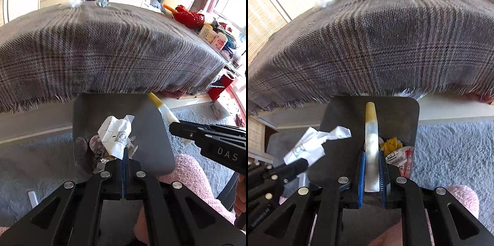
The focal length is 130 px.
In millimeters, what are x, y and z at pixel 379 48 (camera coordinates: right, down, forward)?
(11, -98, 152)

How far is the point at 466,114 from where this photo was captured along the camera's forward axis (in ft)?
1.15

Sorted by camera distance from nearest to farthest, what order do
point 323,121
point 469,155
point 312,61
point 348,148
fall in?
point 312,61 < point 348,148 < point 323,121 < point 469,155

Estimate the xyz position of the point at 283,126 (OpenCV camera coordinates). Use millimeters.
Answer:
(-465, 17, 573)

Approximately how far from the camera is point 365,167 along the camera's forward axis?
113mm

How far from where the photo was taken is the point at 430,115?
1.256 feet

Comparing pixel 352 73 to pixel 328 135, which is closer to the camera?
pixel 328 135

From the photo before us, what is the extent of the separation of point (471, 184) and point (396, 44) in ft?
1.48

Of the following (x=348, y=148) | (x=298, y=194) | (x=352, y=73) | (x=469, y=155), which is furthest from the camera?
(x=469, y=155)

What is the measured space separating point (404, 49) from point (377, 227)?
18.72 inches

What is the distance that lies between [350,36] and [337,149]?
186 mm

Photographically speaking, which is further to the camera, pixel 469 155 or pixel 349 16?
pixel 469 155

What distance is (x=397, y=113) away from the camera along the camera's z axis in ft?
0.73

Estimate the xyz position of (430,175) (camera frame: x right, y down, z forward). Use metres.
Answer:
(0.189, 0.166, 0.356)

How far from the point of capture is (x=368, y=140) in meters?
0.12

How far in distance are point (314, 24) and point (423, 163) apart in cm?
45.0

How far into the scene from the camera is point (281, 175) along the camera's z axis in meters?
0.11

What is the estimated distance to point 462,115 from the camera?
0.36m

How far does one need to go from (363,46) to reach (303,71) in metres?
0.12

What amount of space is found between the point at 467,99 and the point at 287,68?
478 millimetres

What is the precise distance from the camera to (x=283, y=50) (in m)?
0.15

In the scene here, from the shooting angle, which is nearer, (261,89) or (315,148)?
(315,148)

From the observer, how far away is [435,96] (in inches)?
13.83
